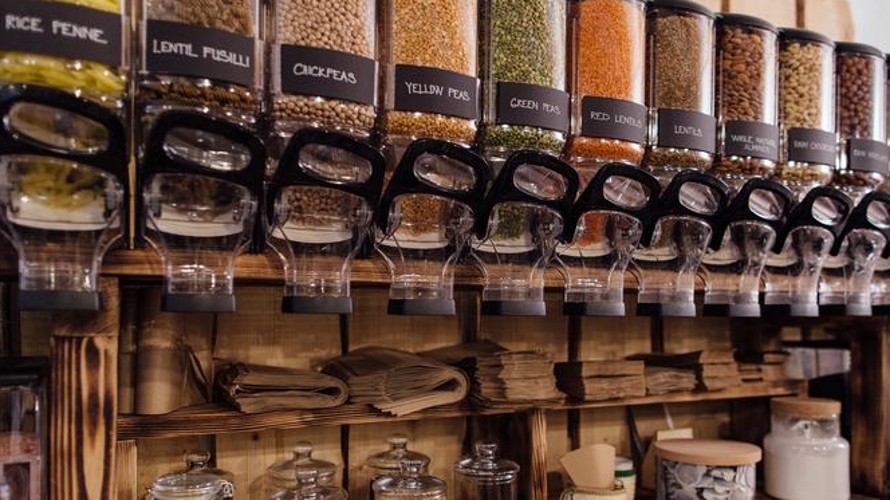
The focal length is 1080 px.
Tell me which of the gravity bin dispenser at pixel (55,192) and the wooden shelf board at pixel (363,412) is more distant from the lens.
The wooden shelf board.
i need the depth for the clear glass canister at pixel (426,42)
1.42 m.
